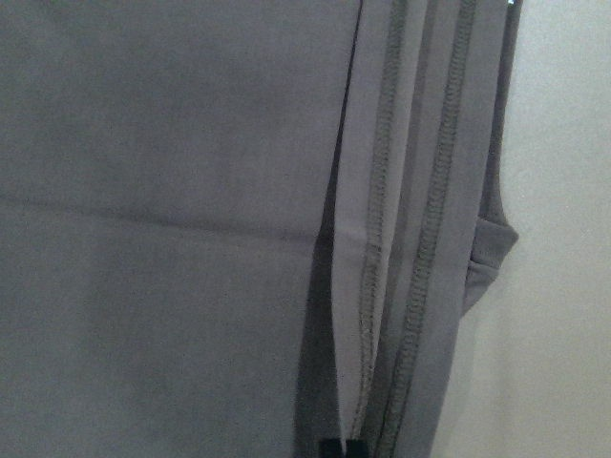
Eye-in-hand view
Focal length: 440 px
Question: What's the distance to the point at <155, 39> from the camera position (m)? Tell me briefly.
Answer: Close to 0.189 metres.

Question: Guess how far the point at <292, 373> is from the lens. (Unit: m) Tell me briefly.
Answer: That's 0.175 metres.

Question: Of the point at <149, 444> and the point at <302, 76>, which sits deeper in the scene? Tell me briefly.
Answer: My answer is the point at <302, 76>.

Question: the depth at the point at <8, 34> (m)? Tell me briefly.
Answer: Looks like 0.182 metres.

Question: Depth to the point at <179, 309>, please. (Unit: m) Tell me briefly.
Answer: 0.174 metres.

Question: What is the depth value of the point at <120, 31> (m)? Tell me briefly.
Answer: 0.187 metres from the camera.

Question: I'm wondering how far the point at <155, 39> is from the point at <149, 444>. (Unit: m) Tell me briefly.
Answer: Around 0.164 metres, point to point.

